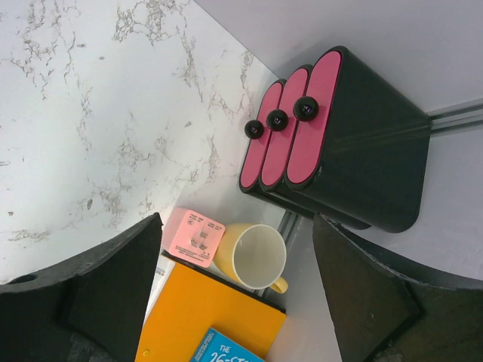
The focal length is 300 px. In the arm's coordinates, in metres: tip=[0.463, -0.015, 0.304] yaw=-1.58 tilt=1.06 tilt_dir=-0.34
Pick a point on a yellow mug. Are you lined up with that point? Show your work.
Yellow mug: pixel (258, 258)
Where the gripper would land if lowered vertically: (131, 218)
Gap right in the picture ≈ 0.158 m
Gap up in the picture ≈ -0.058 m
Picture right, in the arm's axes = (cos(yaw), sin(yaw)) = (cos(-1.58), sin(-1.58)) = (-0.009, -1.000)
Picture up, in the arm's axes = (-sin(yaw), cos(yaw)) = (1.000, -0.009)
Move = gap right * picture right + gap up * picture up = 0.158 * (-0.009, -1.000) + (-0.058) * (1.000, -0.009) = (-0.059, -0.157) m
Goal = tip + move = (0.463, -0.015) + (-0.059, -0.157) = (0.404, -0.172) m
Length of the move = sqrt((-0.059)^2 + (-0.157)^2) = 0.168 m
Lined up (within 0.02 m)? 0.168 >= 0.02, so no
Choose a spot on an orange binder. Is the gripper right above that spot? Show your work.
Orange binder: pixel (204, 317)
Where the gripper would land if lowered vertically: (131, 218)
Gap right in the picture ≈ 0.099 m
Gap up in the picture ≈ -0.141 m
Picture right, in the arm's axes = (cos(yaw), sin(yaw)) = (cos(-1.58), sin(-1.58)) = (-0.009, -1.000)
Picture up, in the arm's axes = (-sin(yaw), cos(yaw)) = (1.000, -0.009)
Move = gap right * picture right + gap up * picture up = 0.099 * (-0.009, -1.000) + (-0.141) * (1.000, -0.009) = (-0.142, -0.098) m
Goal = tip + move = (0.463, -0.015) + (-0.142, -0.098) = (0.321, -0.113) m
Length of the move = sqrt((-0.142)^2 + (-0.098)^2) = 0.173 m
Lined up (within 0.02 m)? 0.173 >= 0.02, so no
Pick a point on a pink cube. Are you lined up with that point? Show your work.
Pink cube: pixel (193, 237)
Where the gripper would land if lowered vertically: (131, 218)
Gap right in the picture ≈ 0.065 m
Gap up in the picture ≈ -0.025 m
Picture right, in the arm's axes = (cos(yaw), sin(yaw)) = (cos(-1.58), sin(-1.58)) = (-0.009, -1.000)
Picture up, in the arm's axes = (-sin(yaw), cos(yaw)) = (1.000, -0.009)
Move = gap right * picture right + gap up * picture up = 0.065 * (-0.009, -1.000) + (-0.025) * (1.000, -0.009) = (-0.026, -0.065) m
Goal = tip + move = (0.463, -0.015) + (-0.026, -0.065) = (0.437, -0.080) m
Length of the move = sqrt((-0.026)^2 + (-0.065)^2) = 0.070 m
Lined up (within 0.02 m)? 0.070 >= 0.02, so no
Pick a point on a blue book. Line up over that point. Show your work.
Blue book: pixel (226, 348)
Where the gripper would land if lowered vertically: (131, 218)
Gap right in the picture ≈ 0.129 m
Gap up in the picture ≈ -0.186 m
Picture right, in the arm's axes = (cos(yaw), sin(yaw)) = (cos(-1.58), sin(-1.58)) = (-0.009, -1.000)
Picture up, in the arm's axes = (-sin(yaw), cos(yaw)) = (1.000, -0.009)
Move = gap right * picture right + gap up * picture up = 0.129 * (-0.009, -1.000) + (-0.186) * (1.000, -0.009) = (-0.187, -0.127) m
Goal = tip + move = (0.463, -0.015) + (-0.187, -0.127) = (0.276, -0.142) m
Length of the move = sqrt((-0.187)^2 + (-0.127)^2) = 0.226 m
Lined up already (within 0.02 m)? 0.226 >= 0.02, so no
